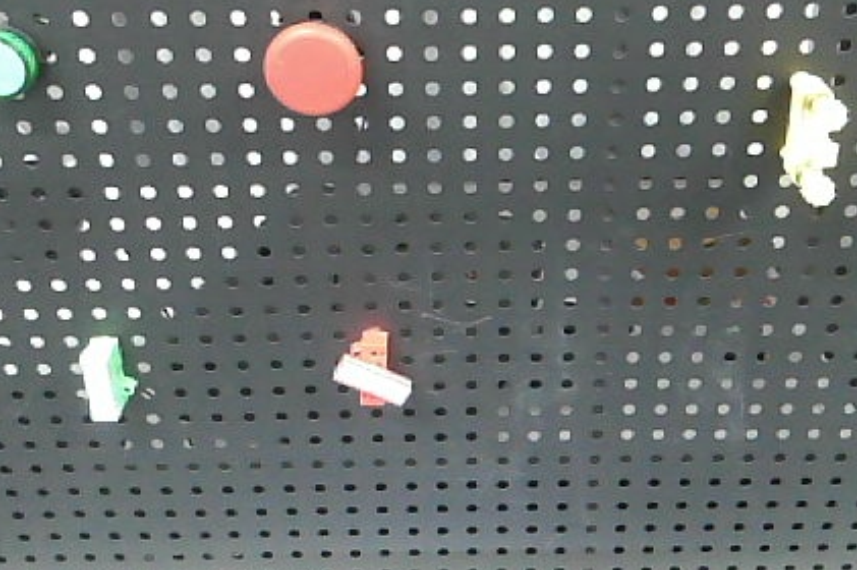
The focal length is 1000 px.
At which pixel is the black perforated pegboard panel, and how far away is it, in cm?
(308, 163), 44.0 cm
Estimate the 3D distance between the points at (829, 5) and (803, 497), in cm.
26.7
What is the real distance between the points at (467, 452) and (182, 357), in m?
0.151
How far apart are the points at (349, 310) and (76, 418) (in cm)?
15.3
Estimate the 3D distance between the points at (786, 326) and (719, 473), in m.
0.094
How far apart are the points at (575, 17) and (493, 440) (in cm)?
22.2
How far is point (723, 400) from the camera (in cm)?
50.4
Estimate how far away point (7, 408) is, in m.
0.498
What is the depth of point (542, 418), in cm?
50.6
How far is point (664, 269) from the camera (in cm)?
46.8
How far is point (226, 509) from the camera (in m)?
0.531
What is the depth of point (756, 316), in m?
0.480
